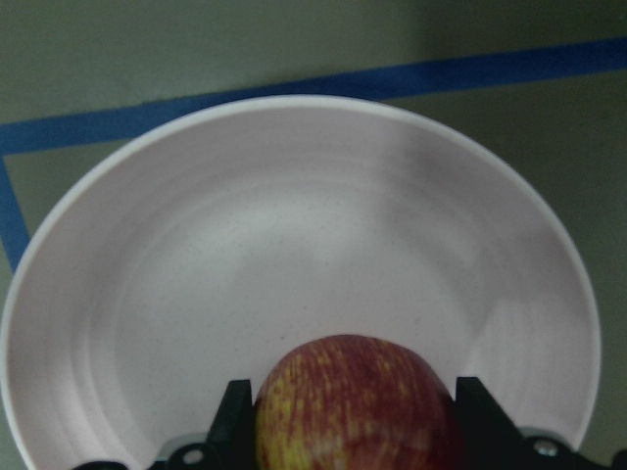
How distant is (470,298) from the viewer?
16.6cm

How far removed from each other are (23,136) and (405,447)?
152 mm

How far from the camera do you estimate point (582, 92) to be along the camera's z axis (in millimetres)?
150

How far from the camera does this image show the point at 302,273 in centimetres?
16.2

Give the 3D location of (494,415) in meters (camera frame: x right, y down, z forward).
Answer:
(0.049, 0.050, 0.125)

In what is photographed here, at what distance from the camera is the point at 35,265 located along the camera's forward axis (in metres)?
0.14

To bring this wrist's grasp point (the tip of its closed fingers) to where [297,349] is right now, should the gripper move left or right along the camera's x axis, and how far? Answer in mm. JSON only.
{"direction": "left", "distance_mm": 19}

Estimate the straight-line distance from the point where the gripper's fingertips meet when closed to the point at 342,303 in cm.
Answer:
3.4

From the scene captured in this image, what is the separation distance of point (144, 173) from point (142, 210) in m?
0.01

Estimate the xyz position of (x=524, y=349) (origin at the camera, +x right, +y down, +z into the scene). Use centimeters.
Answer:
(7.5, 4.2, 16.5)

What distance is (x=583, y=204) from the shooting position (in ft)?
0.53

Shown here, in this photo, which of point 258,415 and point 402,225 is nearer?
point 258,415

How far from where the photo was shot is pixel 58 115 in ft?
0.48

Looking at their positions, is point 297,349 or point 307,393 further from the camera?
point 297,349

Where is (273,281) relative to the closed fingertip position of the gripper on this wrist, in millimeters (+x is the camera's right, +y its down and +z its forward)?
(-28, -41, 2)

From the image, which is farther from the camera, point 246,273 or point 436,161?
point 246,273

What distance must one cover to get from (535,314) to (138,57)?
0.515 ft

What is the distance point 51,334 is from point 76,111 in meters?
0.07

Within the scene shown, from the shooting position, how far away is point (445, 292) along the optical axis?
166 millimetres

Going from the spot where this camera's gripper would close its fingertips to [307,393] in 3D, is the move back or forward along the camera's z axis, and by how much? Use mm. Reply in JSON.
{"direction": "back", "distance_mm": 33}

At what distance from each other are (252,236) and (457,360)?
3.63 inches

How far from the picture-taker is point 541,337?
15.9 centimetres

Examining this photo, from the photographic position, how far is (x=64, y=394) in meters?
0.16

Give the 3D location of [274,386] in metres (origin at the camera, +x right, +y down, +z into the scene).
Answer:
(-0.013, 0.046, 0.137)
